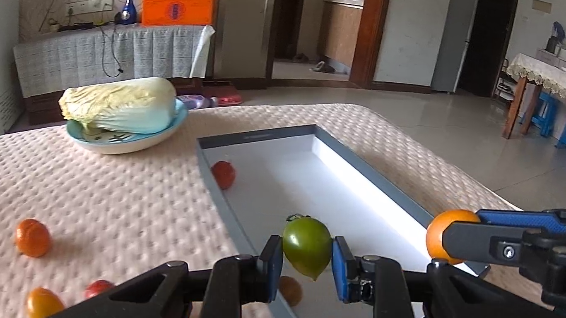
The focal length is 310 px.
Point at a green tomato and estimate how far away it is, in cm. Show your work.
Location: (307, 252)
Opposite edges: (300, 274), (313, 217)
Apparent size = sqrt((313 - 300)**2 + (274 - 217)**2) = 58 px
True size ~ 2.9 cm
Depth = focal length * true size / apparent size = 310 * 2.9 / 58 = 15.5 cm
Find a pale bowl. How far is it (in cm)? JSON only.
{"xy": [142, 143], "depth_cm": 37.6}
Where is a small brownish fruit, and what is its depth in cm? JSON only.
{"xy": [291, 290], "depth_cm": 22.0}
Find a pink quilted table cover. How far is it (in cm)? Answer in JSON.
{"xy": [101, 202], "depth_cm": 29.2}
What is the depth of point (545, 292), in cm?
8.3
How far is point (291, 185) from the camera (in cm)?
37.4
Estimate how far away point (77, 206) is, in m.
0.276
